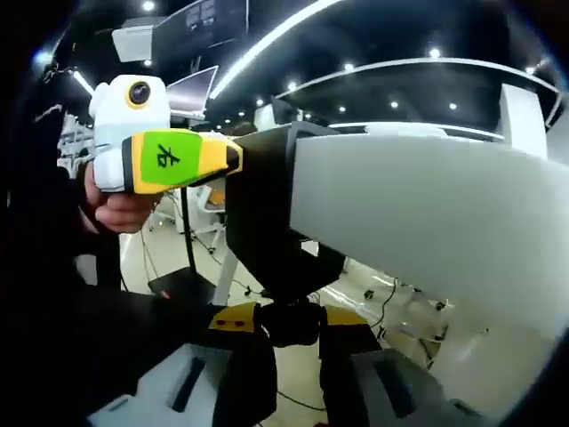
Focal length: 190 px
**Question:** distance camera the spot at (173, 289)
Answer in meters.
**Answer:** Looks like 0.825 meters.

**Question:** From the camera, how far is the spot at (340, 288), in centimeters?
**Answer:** It's about 116.9 centimeters away.

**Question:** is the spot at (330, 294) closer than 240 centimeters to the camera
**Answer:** yes

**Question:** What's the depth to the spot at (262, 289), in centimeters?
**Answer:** 110.2 centimeters or so.

